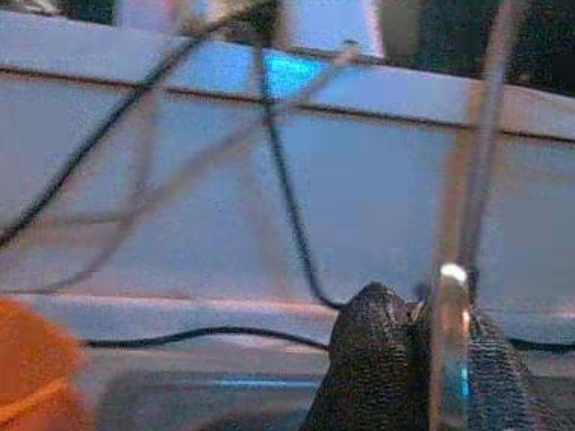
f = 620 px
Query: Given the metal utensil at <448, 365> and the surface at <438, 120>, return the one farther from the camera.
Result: the surface at <438, 120>
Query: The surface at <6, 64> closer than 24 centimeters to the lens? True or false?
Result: false
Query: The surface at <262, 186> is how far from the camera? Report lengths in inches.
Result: 18.7 inches
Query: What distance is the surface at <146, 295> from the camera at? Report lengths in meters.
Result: 0.489 meters
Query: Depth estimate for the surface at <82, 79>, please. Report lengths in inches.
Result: 17.4 inches
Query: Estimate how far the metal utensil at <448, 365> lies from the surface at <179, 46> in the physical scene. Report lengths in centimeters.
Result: 40.6 centimeters
